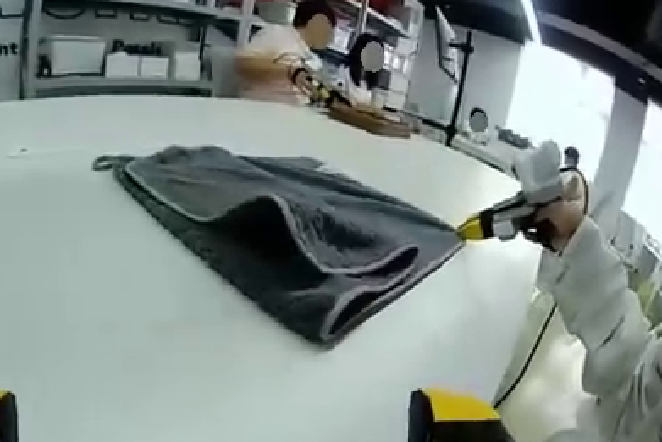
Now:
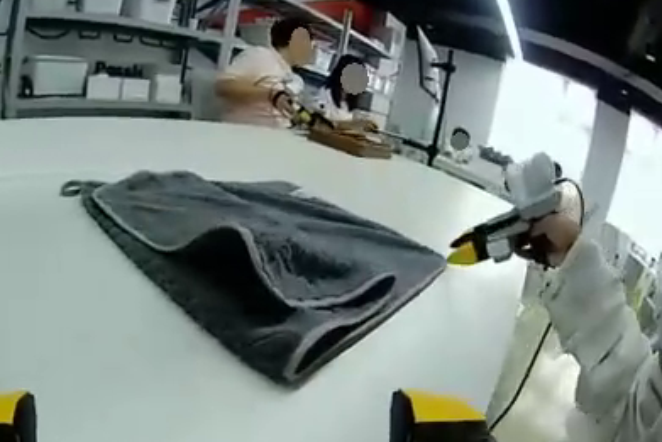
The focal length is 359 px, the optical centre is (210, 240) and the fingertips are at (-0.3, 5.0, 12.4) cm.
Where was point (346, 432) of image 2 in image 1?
[376, 395]
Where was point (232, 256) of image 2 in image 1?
[269, 225]
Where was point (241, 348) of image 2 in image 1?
[278, 310]
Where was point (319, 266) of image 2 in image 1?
[347, 236]
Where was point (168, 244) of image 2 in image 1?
[204, 215]
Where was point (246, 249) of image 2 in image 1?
[283, 218]
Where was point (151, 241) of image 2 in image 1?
[188, 212]
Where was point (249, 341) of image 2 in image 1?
[285, 303]
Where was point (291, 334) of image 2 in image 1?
[325, 297]
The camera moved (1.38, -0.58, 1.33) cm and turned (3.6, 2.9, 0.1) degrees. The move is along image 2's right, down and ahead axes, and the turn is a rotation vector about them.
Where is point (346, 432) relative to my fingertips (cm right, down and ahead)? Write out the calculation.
Same point in image 1: (376, 395)
Lens distortion: too large to triangulate
Depth by eye ≈ 17.3 cm
Right of the camera ≈ 7.7 cm
Down from the camera ≈ 11.0 cm
Offset = (right, down, depth) - fingertips = (7.7, 11.0, 17.3) - (-0.3, 5.0, 12.4) = (8.0, 6.0, 4.9) cm
Between the fingers? no
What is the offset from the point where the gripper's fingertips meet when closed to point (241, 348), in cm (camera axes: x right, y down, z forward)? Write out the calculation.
Same point in image 1: (278, 310)
Lens distortion: small
Corrected for the turn = (278, 310) rotated by (-3.6, -2.9, -0.1) degrees = (260, 333)
Disparity in x = 260 - 241 = 19 px
Pixels from centre = 260 - 210 = 50 px
Depth = (focal length * move right - pixels from centre * move ahead) / disparity = (359 * 1.38 - 50 * 1.33) / 19 = (495.42 - 66.5) / 19 = 428.92 / 19 = 22.6 cm
Right of the camera ≈ 2.0 cm
Down from the camera ≈ 7.0 cm
Offset = (right, down, depth) - fingertips = (2.0, 7.0, 22.6) - (-0.3, 5.0, 12.4) = (2.3, 2.0, 10.2) cm
Between the fingers? no
